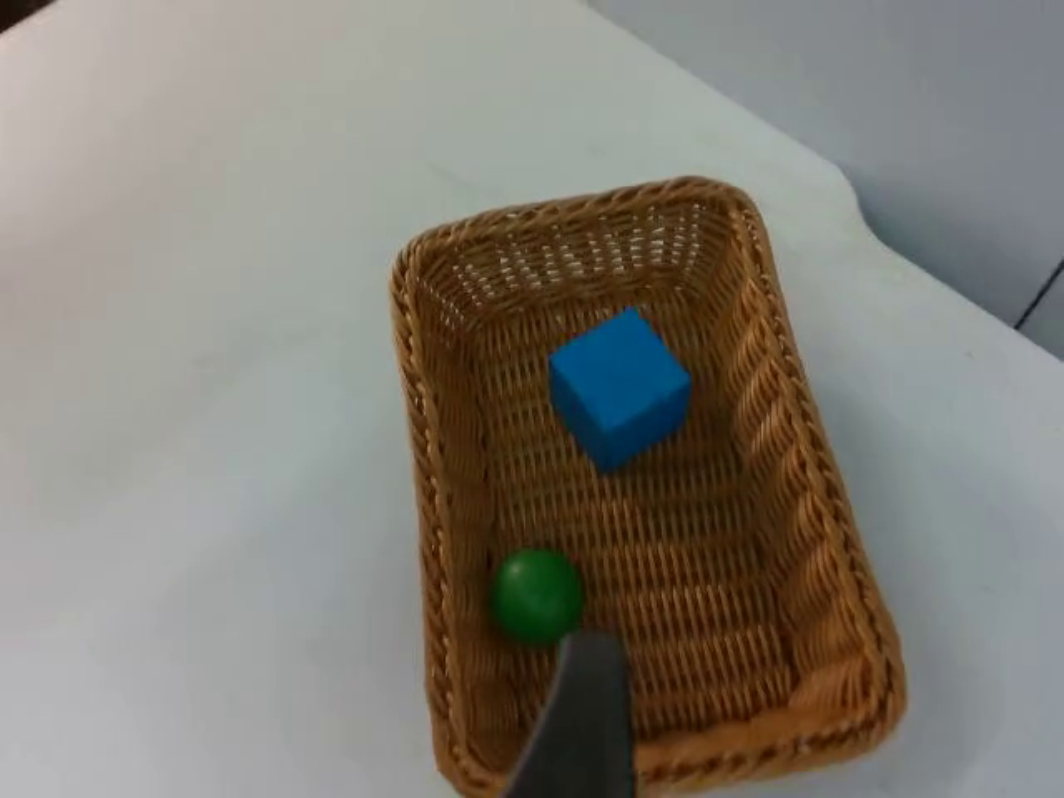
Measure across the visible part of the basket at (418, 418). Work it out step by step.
True size ≈ 18.9 cm
Opposite edges: (419, 531), (834, 459)
Size in the image = √((834 - 419)² + (531 - 459)²) = 421 px
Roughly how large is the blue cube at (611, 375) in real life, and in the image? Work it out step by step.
True size ≈ 6.7 cm
Opposite edges: (583, 333), (655, 441)
Size in the image = √((655 - 583)² + (441 - 333)²) = 130 px
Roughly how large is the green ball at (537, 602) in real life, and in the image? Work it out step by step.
True size ≈ 4.4 cm
Opposite edges: (537, 549), (537, 647)
Size in the image = 647 - 549 = 98 px
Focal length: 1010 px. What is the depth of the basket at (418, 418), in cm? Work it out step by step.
Distance = focal length × true size / size in the image = 1010 × 18.9 / 421 = 45.3 cm
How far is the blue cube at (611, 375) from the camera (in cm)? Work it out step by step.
Distance = focal length × true size / size in the image = 1010 × 6.7 / 130 = 52.1 cm
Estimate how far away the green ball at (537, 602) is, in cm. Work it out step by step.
Distance = focal length × true size / size in the image = 1010 × 4.4 / 98 = 45.3 cm
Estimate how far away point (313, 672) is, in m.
0.483
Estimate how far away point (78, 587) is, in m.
0.505
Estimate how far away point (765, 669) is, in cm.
46.7
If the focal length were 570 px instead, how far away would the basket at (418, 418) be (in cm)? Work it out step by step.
Distance = focal length × true size / size in the image = 570 × 18.9 / 421 = 25.6 cm
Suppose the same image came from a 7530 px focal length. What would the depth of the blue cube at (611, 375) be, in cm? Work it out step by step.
Distance = focal length × true size / size in the image = 7530 × 6.7 / 130 = 388.1 cm
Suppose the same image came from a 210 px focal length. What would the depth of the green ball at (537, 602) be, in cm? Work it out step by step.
Distance = focal length × true size / size in the image = 210 × 4.4 / 98 = 9.4 cm
